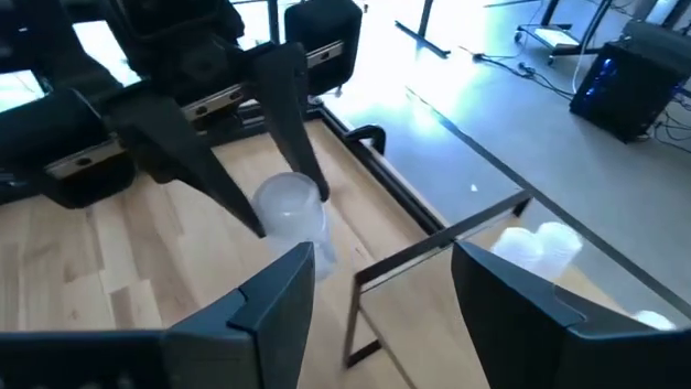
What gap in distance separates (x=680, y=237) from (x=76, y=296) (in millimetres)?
2399

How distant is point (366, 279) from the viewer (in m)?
0.272

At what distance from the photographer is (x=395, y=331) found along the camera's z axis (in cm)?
27.5

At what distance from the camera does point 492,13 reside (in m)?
3.767

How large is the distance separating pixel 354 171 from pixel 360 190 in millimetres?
47

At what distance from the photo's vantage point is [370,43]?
308.5cm

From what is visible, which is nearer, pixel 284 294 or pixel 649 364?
pixel 649 364

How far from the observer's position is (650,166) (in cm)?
213.0

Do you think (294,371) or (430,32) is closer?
(294,371)

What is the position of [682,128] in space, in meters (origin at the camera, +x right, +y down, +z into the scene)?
(2.369, -0.464, 2.417)

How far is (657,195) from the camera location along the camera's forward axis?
6.384ft

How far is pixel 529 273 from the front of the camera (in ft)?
0.267

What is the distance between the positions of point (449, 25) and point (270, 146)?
11.070 ft

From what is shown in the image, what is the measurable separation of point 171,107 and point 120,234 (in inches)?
15.76

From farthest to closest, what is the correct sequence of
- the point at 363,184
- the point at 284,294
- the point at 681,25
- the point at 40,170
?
the point at 681,25 > the point at 363,184 > the point at 40,170 > the point at 284,294

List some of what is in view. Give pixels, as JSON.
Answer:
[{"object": "clear bottle", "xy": [291, 211]}]

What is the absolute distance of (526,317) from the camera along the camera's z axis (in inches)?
2.70

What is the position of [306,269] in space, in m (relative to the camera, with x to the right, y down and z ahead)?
(-0.010, 0.019, 0.090)
